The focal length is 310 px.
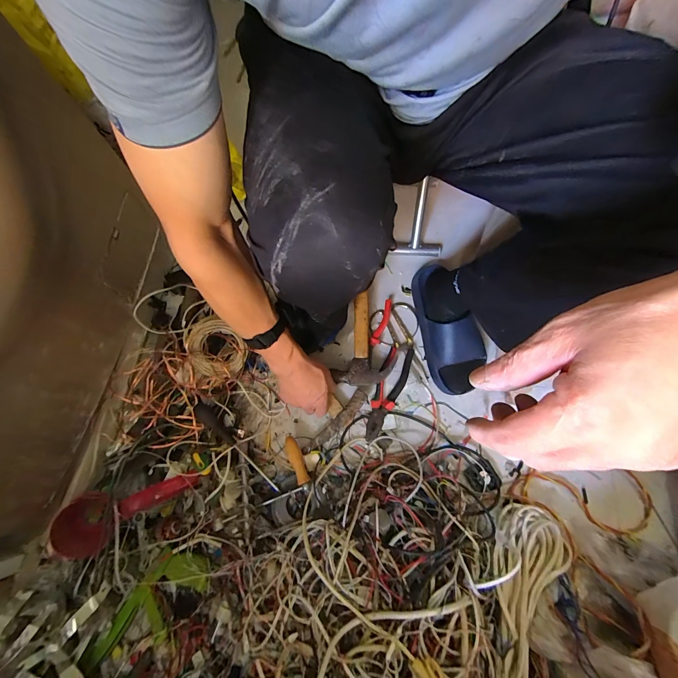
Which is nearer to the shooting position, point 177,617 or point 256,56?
point 256,56

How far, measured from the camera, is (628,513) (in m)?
0.566

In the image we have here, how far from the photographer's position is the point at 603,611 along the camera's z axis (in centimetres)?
50.9

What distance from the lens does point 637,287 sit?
0.147 m

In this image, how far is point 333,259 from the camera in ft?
0.730

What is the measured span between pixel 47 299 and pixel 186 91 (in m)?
0.359

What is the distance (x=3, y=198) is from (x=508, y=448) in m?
0.548

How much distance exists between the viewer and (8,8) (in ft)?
1.235

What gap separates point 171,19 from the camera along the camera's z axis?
17.8cm

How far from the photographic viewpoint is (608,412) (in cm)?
13.3

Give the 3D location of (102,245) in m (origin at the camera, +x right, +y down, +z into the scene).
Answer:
(-0.376, -0.148, 0.492)

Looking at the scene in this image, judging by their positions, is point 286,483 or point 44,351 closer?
point 44,351

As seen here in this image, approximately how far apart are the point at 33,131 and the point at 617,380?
60.8 centimetres

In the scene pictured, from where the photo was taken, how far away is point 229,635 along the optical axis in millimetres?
497

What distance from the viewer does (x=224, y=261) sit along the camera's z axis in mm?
352

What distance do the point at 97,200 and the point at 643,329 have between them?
2.117ft

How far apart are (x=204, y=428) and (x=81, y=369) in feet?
0.712

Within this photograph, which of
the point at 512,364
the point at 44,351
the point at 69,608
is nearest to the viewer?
the point at 512,364

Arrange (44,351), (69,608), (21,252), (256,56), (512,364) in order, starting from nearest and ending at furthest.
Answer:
(512,364)
(256,56)
(21,252)
(44,351)
(69,608)

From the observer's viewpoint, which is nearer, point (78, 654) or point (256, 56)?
point (256, 56)

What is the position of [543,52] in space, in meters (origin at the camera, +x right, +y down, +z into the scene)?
(0.197, -0.276, 0.297)

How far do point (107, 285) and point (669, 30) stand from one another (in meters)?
0.789

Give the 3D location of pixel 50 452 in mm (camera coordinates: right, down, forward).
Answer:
(-442, 173, 473)
